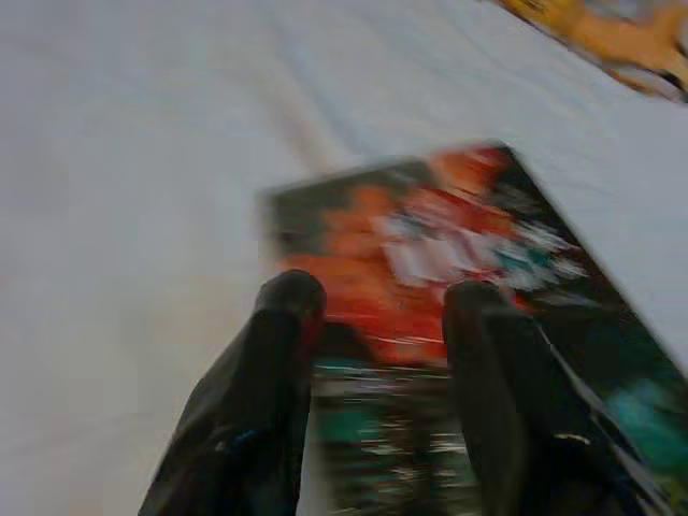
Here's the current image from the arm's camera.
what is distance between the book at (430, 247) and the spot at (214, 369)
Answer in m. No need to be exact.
0.14 metres.
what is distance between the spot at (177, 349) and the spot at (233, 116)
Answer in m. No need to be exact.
0.19 metres.
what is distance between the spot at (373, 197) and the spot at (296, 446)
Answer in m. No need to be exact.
0.16 metres.
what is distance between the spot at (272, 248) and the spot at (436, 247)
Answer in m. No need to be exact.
0.08 metres.
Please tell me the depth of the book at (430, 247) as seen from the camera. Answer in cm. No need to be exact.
20 centimetres.
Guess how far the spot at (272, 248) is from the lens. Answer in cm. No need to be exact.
21 centimetres.
